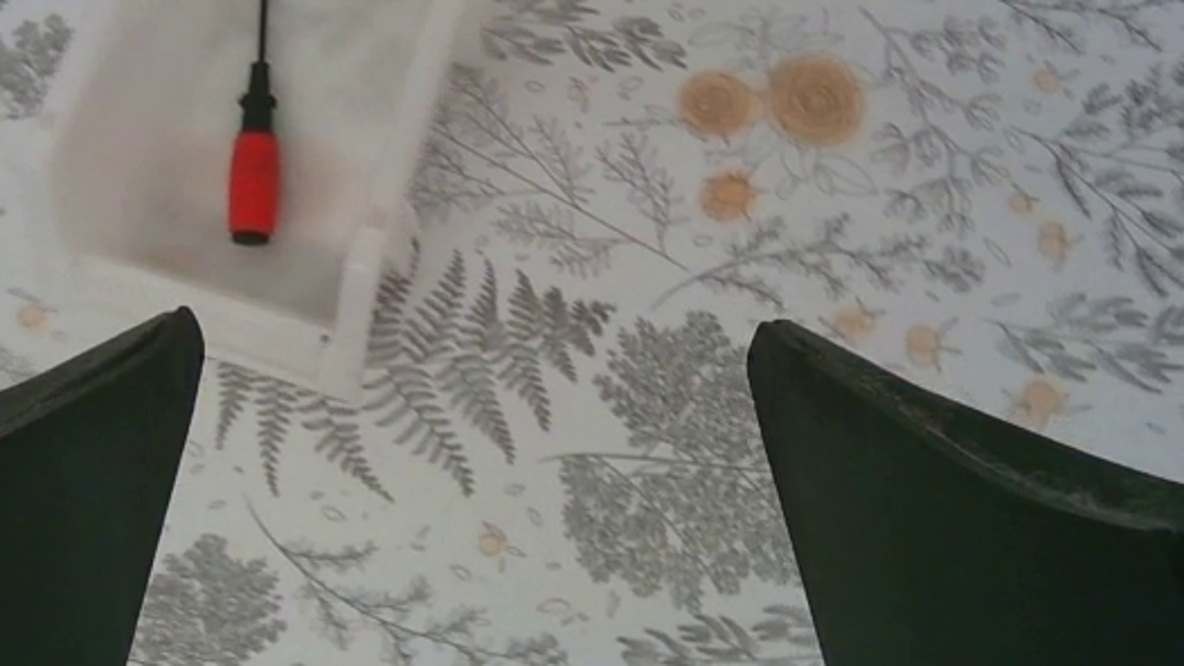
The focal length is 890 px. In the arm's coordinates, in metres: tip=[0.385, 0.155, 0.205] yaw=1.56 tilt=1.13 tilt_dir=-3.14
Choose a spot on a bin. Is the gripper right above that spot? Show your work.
Bin: pixel (347, 28)
Where the gripper would land: (495, 406)
Offset right in the picture: about -0.061 m
Offset up in the picture: about 0.154 m
Picture right, in the arm's axes = (cos(yaw), sin(yaw)) = (cos(1.56), sin(1.56)) = (0.011, 1.000)
Picture up, in the arm's axes = (-sin(yaw), cos(yaw)) = (-1.000, 0.011)
Move = offset right * picture right + offset up * picture up = -0.061 * (0.011, 1.000) + 0.154 * (-1.000, 0.011) = (-0.155, -0.059) m
New position = tip + move = (0.385, 0.155) + (-0.155, -0.059) = (0.230, 0.096) m
Distance to move = sqrt((-0.155)^2 + (-0.059)^2) = 0.166 m
Lined up (within 0.02 m)? 0.166 >= 0.02, so no
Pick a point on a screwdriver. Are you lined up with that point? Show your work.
Screwdriver: pixel (255, 129)
Where the gripper would land: (495, 406)
Offset right in the picture: about -0.093 m
Offset up in the picture: about 0.106 m
Picture right, in the arm's axes = (cos(yaw), sin(yaw)) = (cos(1.56), sin(1.56)) = (0.011, 1.000)
Picture up, in the arm's axes = (-sin(yaw), cos(yaw)) = (-1.000, 0.011)
Move = offset right * picture right + offset up * picture up = -0.093 * (0.011, 1.000) + 0.106 * (-1.000, 0.011) = (-0.107, -0.092) m
New position = tip + move = (0.385, 0.155) + (-0.107, -0.092) = (0.278, 0.063) m
Distance to move = sqrt((-0.107)^2 + (-0.092)^2) = 0.141 m
Lined up (within 0.02 m)? 0.141 >= 0.02, so no
